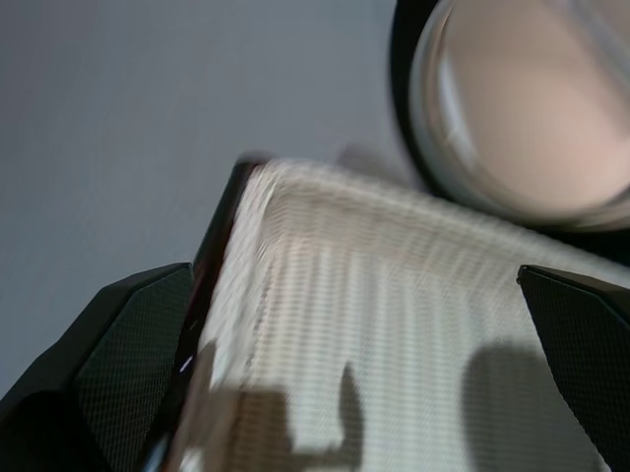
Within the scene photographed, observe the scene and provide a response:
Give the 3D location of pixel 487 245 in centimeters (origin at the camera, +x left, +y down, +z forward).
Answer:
(-13.7, 0.4, 30.7)

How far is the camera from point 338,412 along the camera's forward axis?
10.59 inches

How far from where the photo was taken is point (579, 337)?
8.5 centimetres

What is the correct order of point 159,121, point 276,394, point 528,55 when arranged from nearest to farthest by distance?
point 276,394
point 528,55
point 159,121

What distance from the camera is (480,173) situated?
402mm

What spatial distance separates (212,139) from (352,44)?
59.2 cm

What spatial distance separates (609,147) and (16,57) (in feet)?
3.736

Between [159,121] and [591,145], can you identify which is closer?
[591,145]

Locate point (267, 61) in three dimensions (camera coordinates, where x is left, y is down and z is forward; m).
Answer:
(0.129, -0.480, 1.033)

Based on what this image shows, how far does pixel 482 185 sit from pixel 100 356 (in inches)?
16.04

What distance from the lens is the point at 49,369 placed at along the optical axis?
0.061 m

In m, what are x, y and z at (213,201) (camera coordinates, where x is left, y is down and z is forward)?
(0.198, -0.075, 0.748)

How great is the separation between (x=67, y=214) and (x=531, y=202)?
716 millimetres

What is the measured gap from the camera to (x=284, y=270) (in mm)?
304

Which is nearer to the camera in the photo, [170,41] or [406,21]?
[406,21]

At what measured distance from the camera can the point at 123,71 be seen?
911 mm

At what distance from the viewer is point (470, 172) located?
1.342ft

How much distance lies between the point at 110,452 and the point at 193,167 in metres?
0.774

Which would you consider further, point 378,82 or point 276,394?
point 378,82

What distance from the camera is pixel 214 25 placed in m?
1.084

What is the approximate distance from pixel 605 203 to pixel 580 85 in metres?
0.106

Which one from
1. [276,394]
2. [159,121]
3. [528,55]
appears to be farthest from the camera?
[159,121]

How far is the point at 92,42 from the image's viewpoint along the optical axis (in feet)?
3.115
